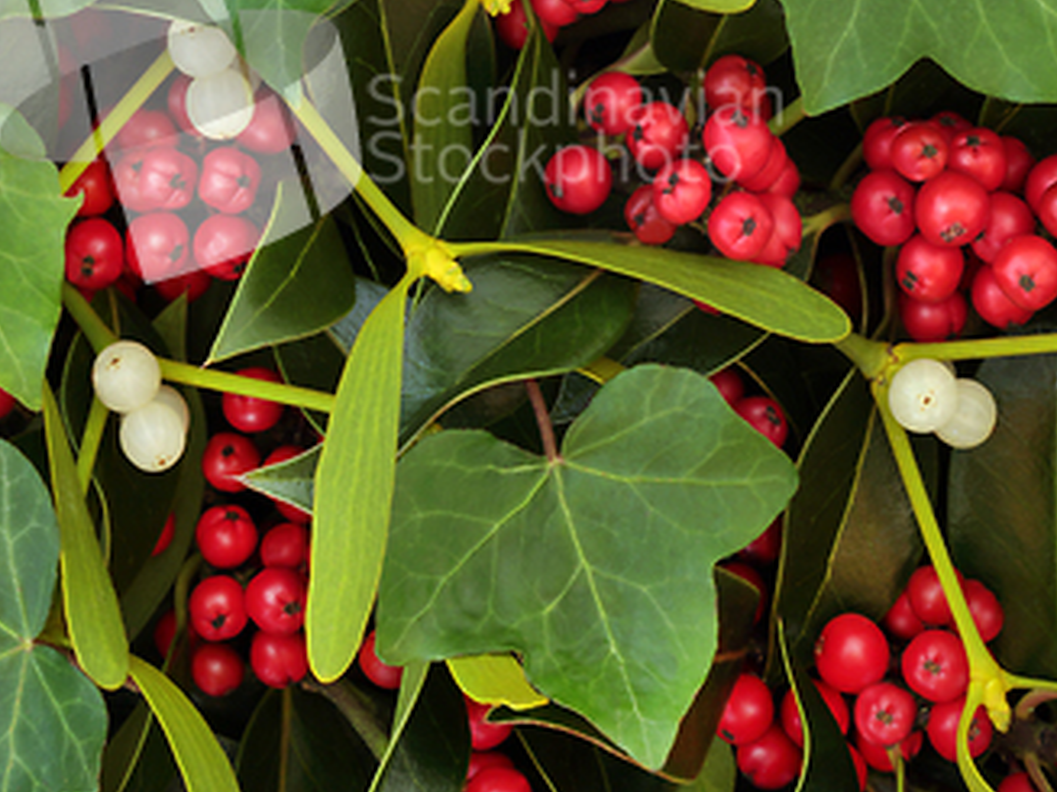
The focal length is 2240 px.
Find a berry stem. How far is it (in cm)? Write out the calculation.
Location: (945, 570)
Opposite edges: (874, 379), (1006, 728)
Size in pixels = √((1006 - 874)² + (728 - 379)²) = 373 px
Physical size ≈ 4.8 cm
Depth = focal length × physical size / size in pixels = 2240 × 4.8 / 373 = 28.8 cm
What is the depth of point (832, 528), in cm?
29.3
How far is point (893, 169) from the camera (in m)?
0.285
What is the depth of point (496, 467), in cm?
27.3
